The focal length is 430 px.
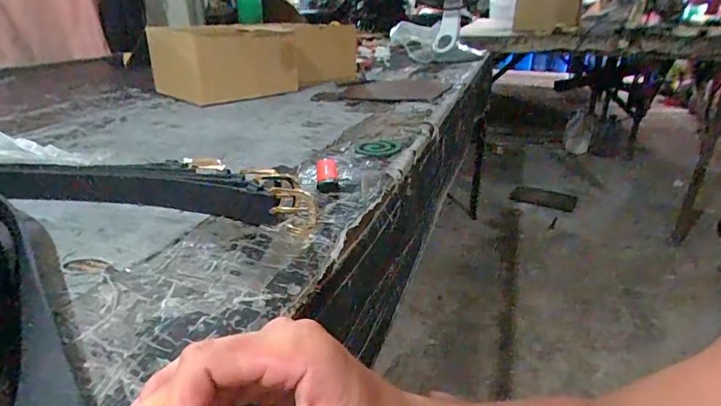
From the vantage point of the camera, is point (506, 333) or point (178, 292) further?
point (506, 333)

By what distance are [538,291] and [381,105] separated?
1007 millimetres

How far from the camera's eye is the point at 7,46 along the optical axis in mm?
1259

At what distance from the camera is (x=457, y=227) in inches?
71.52

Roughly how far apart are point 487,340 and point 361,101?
86.5cm

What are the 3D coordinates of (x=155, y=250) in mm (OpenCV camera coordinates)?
(-168, 39, 355)

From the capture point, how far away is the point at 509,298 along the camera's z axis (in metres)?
1.45

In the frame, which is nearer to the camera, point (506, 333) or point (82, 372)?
point (82, 372)

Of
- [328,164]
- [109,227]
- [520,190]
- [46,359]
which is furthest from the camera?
[520,190]

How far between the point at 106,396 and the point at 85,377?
2.0 cm

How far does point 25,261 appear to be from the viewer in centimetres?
29.1

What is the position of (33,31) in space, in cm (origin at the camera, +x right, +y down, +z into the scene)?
(-100.9, -52.8, 133.2)

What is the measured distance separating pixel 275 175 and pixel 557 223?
179.0cm

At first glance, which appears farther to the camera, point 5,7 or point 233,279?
point 5,7

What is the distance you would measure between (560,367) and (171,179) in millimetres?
1196

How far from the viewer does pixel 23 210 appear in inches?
16.43

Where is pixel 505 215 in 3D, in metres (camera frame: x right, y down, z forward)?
(0.648, 0.054, 1.929)

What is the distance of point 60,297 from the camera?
30.0 cm

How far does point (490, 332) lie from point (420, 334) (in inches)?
8.80

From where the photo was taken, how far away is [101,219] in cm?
40.7

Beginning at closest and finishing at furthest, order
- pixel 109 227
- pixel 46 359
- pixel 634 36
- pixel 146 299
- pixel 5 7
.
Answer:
pixel 46 359, pixel 146 299, pixel 109 227, pixel 5 7, pixel 634 36

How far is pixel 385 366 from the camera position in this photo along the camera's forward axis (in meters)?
1.25

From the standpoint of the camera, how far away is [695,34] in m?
1.49
